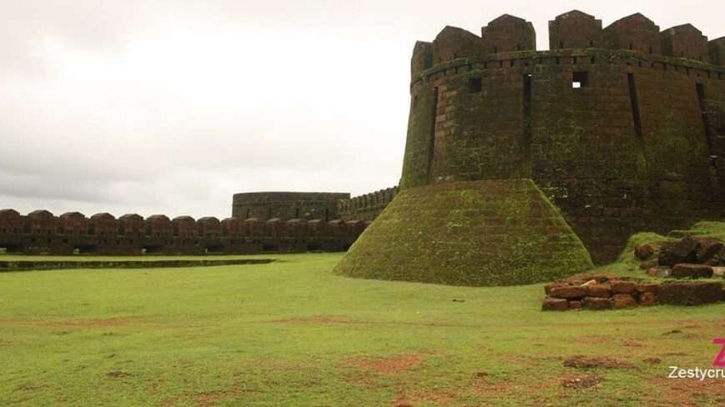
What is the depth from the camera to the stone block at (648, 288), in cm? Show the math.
Edges: (636, 287), (658, 287)
True size across the view ≈ 30.4 cm
Size in the image = 658 - 636 = 22 px
Focal length ≈ 600 px
Depth = focal length · true size / size in the image = 600 · 30.4 / 22 = 829.1 cm
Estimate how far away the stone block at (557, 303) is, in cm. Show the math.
Edges: (541, 304), (569, 304)
True size across the view ≈ 39.5 cm
Size in the image = 569 - 541 = 28 px
Depth = focal length · true size / size in the image = 600 · 39.5 / 28 = 846.4 cm
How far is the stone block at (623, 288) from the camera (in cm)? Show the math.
Edges: (610, 287), (636, 287)
True size across the view ≈ 36.4 cm
Size in the image = 636 - 610 = 26 px
Depth = focal length · true size / size in the image = 600 · 36.4 / 26 = 840.0 cm
